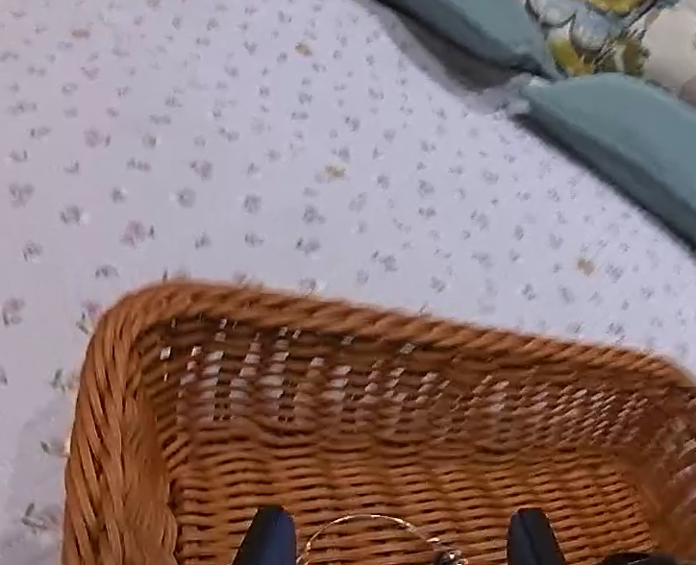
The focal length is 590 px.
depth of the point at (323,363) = 0.213 meters
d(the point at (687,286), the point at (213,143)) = 0.459 meters
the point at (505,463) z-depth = 0.255 meters
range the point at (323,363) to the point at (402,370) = 0.032 meters
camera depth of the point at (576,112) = 0.622 meters
